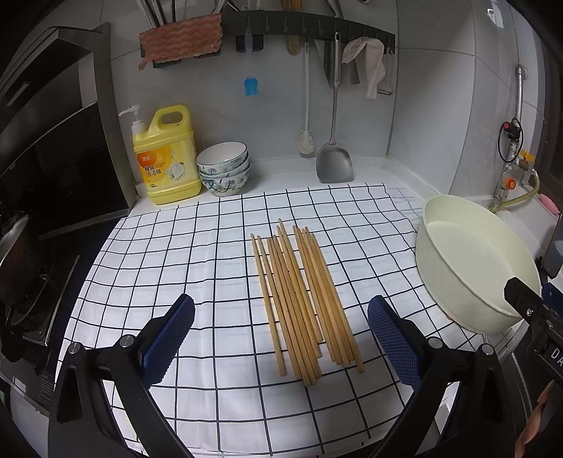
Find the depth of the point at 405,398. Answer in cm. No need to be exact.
15

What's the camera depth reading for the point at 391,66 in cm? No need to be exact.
40

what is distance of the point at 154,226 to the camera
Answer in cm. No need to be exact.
39

